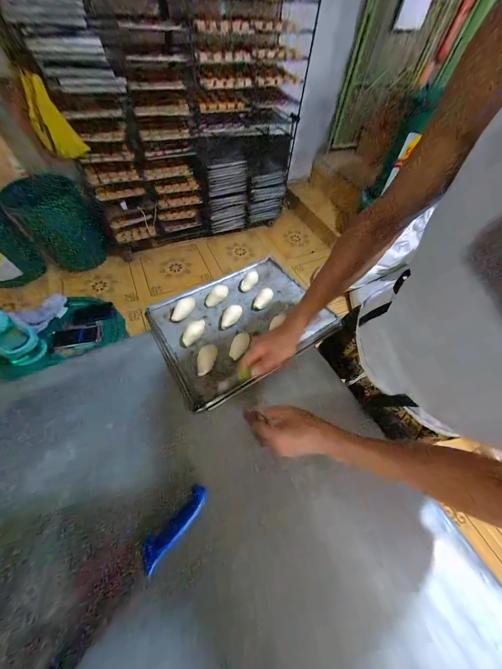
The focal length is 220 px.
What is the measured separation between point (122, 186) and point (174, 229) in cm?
44.8

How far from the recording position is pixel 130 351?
1.931 ft

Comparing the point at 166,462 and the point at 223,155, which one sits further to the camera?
the point at 223,155

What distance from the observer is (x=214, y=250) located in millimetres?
1875

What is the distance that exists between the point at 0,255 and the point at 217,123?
1553 millimetres

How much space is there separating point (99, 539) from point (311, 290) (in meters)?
0.634

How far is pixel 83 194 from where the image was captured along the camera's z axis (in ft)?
4.430

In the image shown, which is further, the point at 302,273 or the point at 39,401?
the point at 302,273

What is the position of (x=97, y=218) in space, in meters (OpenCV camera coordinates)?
(-1.055, -0.800, 1.532)

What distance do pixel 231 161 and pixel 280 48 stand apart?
1.955ft

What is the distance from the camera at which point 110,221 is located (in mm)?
1578

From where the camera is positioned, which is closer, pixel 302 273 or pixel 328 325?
pixel 328 325

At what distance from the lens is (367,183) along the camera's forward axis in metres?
2.201

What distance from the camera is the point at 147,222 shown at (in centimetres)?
169.1

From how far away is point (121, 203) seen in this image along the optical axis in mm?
1514

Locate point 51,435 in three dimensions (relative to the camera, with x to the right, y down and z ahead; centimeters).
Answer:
(-42.0, 21.2, 47.0)

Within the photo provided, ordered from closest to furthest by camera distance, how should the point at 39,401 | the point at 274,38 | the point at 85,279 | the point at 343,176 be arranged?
the point at 39,401
the point at 274,38
the point at 85,279
the point at 343,176

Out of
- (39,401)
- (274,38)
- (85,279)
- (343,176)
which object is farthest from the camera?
(343,176)

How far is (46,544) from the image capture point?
0.398 metres

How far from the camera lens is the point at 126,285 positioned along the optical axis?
1.629 m

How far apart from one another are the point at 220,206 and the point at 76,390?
5.587 ft

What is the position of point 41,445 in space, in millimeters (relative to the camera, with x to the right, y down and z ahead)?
(-427, 228, 456)

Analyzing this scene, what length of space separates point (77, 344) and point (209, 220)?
140.5 centimetres
